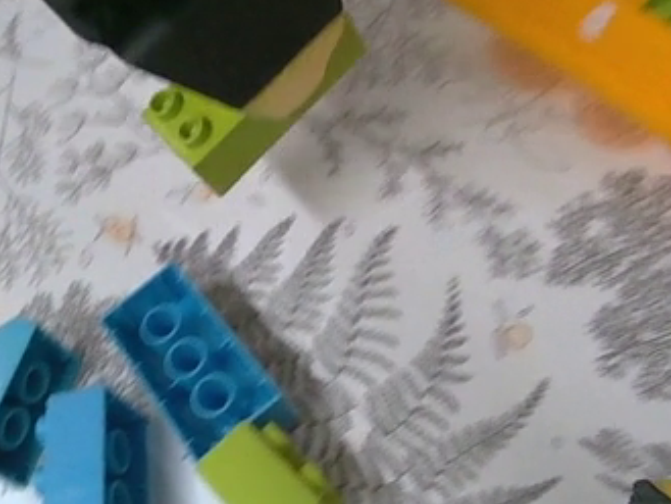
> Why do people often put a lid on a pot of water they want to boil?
To heat it faster
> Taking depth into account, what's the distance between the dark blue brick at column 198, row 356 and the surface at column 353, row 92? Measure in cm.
12.4
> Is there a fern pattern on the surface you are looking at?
Yes, the pale surface is printed with grey fern leaves.
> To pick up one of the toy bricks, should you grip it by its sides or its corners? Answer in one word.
Sides
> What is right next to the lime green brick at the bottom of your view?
A blue toy brick showing its hollow underside is right next to it.
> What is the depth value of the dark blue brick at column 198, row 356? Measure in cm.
25.0
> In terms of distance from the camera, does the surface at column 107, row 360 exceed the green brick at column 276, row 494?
yes
